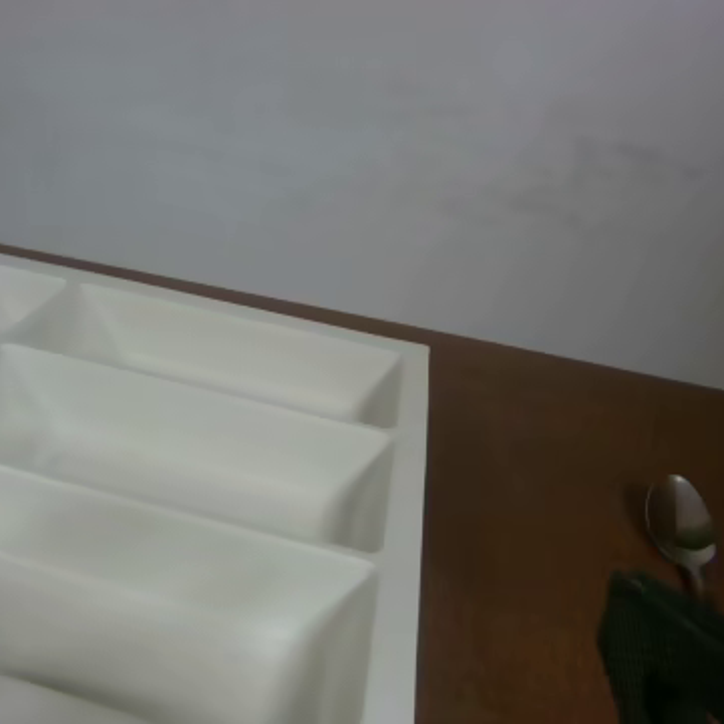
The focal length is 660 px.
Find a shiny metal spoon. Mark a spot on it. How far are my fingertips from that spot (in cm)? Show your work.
Where the fingertips would meet: at (280, 599), depth ≈ 9.5 cm
Shiny metal spoon: at (678, 521), depth ≈ 38.7 cm
Forward = object depth - fingertip depth = 38.7 - 9.5 = 29.2 cm
Right of the fingertips ≈ 23.7 cm
Down from the fingertips ≈ 6.2 cm
Total distance = sqrt(forward^2 + right^2 + down^2) = sqrt(29.2^2 + 23.7^2 + 6.2^2) = 38.1 cm
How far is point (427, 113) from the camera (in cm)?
53.3
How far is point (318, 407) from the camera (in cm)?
47.7
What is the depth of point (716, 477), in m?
0.465
